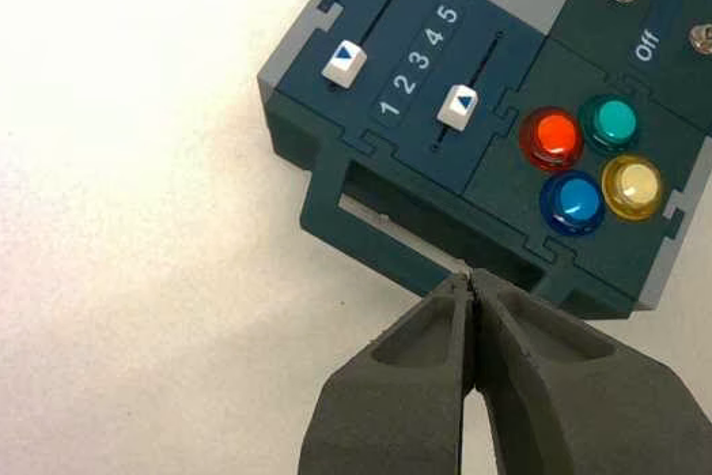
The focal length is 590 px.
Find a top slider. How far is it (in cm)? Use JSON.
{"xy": [343, 63], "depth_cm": 26.6}
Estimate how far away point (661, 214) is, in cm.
29.8
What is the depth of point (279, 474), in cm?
32.0
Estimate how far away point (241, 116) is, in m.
0.356
